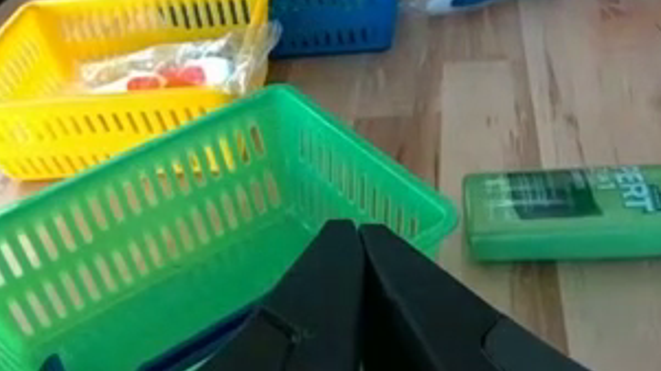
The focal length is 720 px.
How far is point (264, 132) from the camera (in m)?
0.30
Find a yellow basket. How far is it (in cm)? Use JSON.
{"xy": [45, 135], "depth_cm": 35.0}
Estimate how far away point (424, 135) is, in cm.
35.2
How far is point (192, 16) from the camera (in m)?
0.41
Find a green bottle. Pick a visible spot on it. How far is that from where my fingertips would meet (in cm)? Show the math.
Where the fingertips would meet: pixel (356, 271), depth ≈ 11.0 cm
Green bottle: pixel (605, 211), depth ≈ 25.6 cm
Forward = object depth - fingertip depth = 25.6 - 11.0 = 14.6 cm
Right of the fingertips ≈ 10.3 cm
Down from the fingertips ≈ 0.4 cm
Total distance = √(forward² + right² + down²) = √(14.6² + 10.3² + 0.4²) = 17.9 cm
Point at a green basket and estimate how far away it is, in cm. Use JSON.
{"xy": [93, 277], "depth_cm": 28.4}
